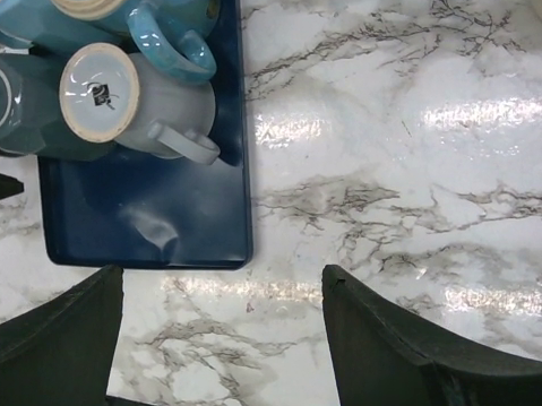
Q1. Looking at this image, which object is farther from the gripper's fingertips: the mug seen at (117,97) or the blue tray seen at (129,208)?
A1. the blue tray

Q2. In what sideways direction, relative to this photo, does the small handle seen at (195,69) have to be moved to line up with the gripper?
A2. right

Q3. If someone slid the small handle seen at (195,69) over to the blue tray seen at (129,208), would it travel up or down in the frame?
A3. down

